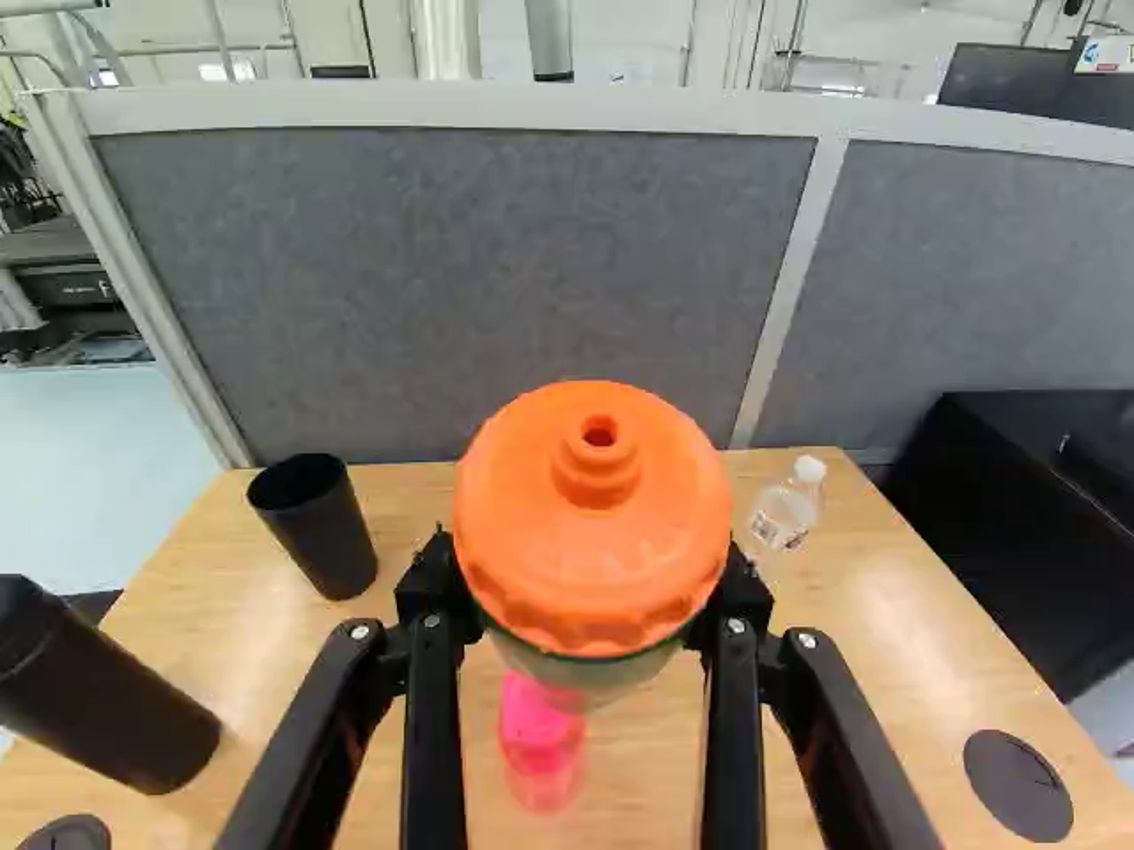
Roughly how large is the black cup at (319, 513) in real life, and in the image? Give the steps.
True span ~ 17.1 cm
Opposite edges: (280, 463), (372, 580)
Span in the image = sqrt((372 - 280)**2 + (580 - 463)**2) = 149 px
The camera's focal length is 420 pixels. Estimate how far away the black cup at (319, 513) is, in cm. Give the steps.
Depth = focal length * true span / span in the image = 420 * 17.1 / 149 = 48.2 cm
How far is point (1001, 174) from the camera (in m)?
0.537
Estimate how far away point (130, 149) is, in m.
0.440
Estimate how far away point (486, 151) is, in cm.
47.9
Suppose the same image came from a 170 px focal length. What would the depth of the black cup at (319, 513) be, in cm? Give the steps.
Depth = focal length * true span / span in the image = 170 * 17.1 / 149 = 19.5 cm
